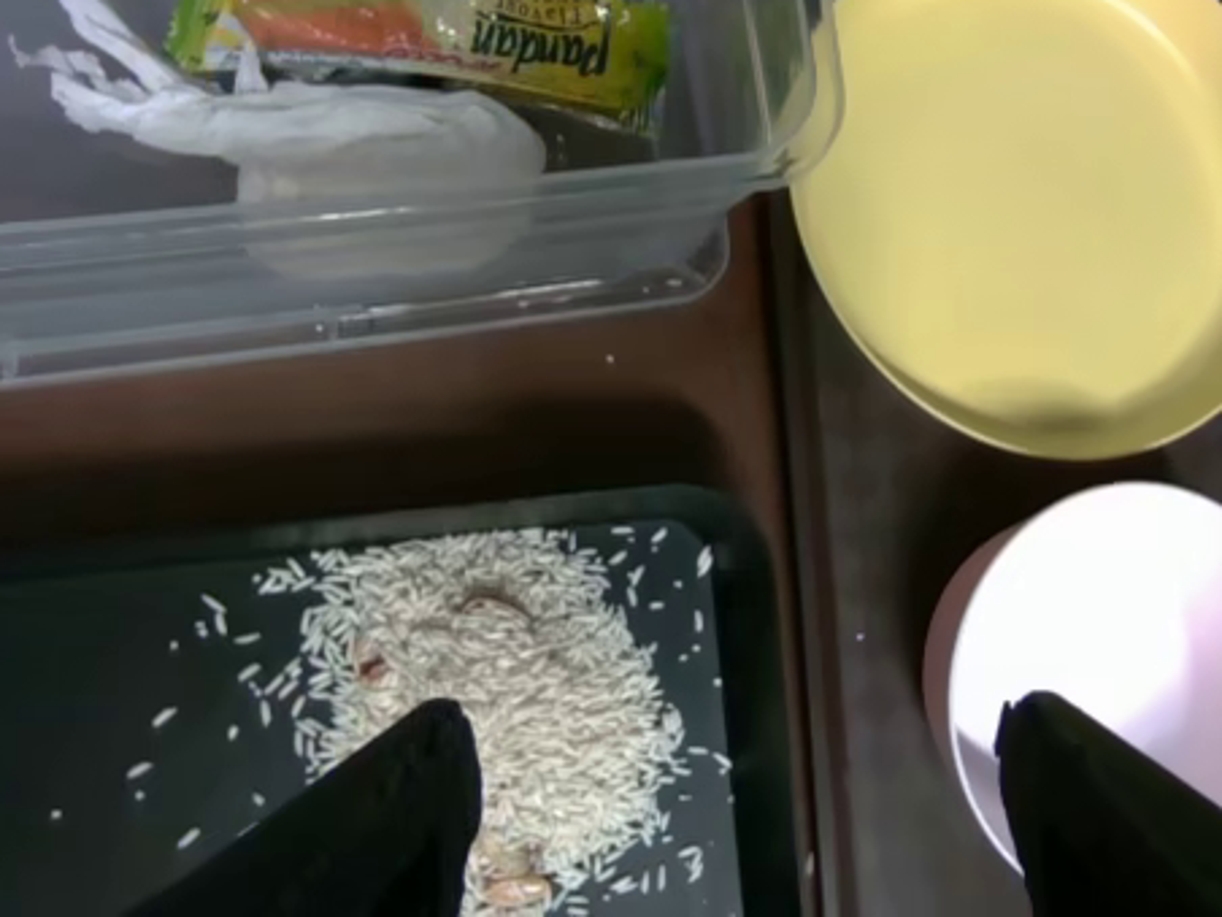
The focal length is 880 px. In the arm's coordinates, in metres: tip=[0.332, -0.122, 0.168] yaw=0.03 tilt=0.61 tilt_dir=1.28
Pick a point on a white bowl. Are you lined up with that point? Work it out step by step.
White bowl: at (1123, 607)
Where the gripper would land if lowered vertically: (602, 612)
Offset right in the picture ≈ 0.170 m
Offset up in the picture ≈ 0.001 m
Picture right, in the arm's axes = (cos(yaw), sin(yaw)) = (cos(0.03), sin(0.03)) = (1.000, 0.030)
Picture up, in the arm's axes = (-sin(yaw), cos(yaw)) = (-0.030, 1.000)
Move = offset right × picture right + offset up × picture up = 0.170 × (1.000, 0.030) + 0.001 × (-0.030, 1.000) = (0.170, 0.006) m
Goal = tip + move = (0.332, -0.122) + (0.170, 0.006) = (0.502, -0.116) m
Length of the move = √(0.170² + 0.006²) = 0.170 m
Lined up (within 0.02 m)? 0.170 ≥ 0.02, so no
